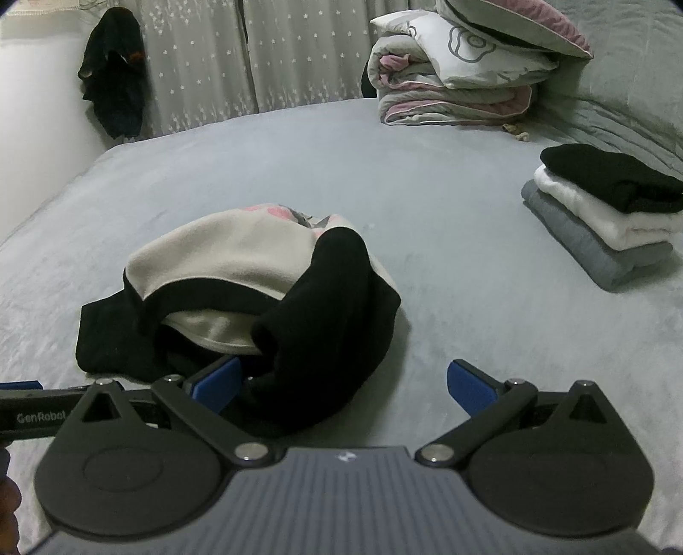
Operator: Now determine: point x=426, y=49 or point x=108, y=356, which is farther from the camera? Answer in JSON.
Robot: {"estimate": "point x=426, y=49"}
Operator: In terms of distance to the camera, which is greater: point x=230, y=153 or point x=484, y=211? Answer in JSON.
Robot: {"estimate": "point x=230, y=153"}
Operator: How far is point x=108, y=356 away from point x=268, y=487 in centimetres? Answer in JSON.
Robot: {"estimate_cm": 29.0}
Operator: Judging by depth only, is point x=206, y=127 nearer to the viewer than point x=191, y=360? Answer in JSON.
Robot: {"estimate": false}
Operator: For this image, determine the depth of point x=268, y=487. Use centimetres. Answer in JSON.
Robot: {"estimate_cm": 4.6}
